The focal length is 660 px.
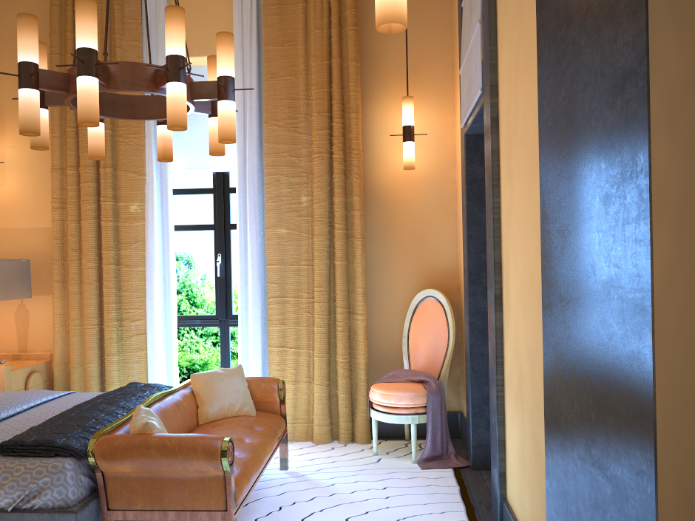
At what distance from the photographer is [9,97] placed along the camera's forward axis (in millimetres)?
5260

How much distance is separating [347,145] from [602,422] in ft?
13.5

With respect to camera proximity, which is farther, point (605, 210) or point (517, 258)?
point (517, 258)

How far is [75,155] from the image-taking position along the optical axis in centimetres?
501

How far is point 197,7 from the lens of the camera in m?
5.17

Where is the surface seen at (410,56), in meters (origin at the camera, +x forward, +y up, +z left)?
(5.06, 1.57, -0.49)

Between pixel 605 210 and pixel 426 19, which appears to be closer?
pixel 605 210

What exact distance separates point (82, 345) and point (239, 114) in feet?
7.06

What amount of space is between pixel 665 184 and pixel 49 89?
114 inches

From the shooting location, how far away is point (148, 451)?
2.76 metres

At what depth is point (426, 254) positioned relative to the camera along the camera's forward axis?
5041 mm

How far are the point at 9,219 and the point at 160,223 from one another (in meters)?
1.28

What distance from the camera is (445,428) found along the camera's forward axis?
14.6 ft

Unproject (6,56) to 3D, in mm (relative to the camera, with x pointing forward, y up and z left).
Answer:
(5264, 1642, 2746)

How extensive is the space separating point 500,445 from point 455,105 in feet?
9.21

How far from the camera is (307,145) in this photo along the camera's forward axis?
495 centimetres

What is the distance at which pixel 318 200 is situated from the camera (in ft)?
16.0

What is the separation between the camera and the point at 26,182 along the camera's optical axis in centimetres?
525

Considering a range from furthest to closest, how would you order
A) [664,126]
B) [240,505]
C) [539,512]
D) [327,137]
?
[327,137]
[240,505]
[539,512]
[664,126]

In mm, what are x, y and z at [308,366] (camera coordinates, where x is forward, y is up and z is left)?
(4954, -801, 294)

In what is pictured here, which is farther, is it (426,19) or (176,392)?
(426,19)

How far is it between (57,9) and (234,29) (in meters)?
1.37

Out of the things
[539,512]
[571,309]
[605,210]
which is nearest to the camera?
[605,210]
